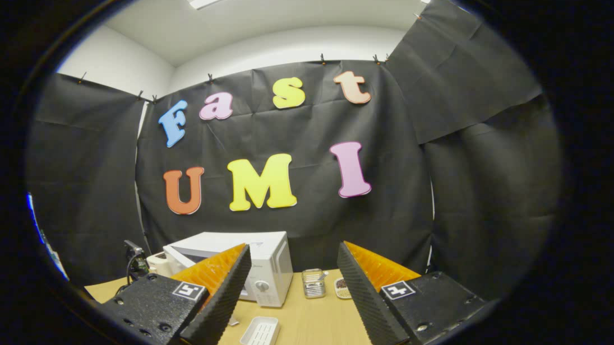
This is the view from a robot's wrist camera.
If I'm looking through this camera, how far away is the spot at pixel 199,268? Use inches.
3.5 in

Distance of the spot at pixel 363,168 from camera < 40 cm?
No

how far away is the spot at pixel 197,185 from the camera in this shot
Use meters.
0.872 m

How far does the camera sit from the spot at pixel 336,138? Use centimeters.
92.5 cm

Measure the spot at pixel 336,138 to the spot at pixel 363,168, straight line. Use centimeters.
22.9 cm

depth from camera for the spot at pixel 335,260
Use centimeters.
81.9 cm

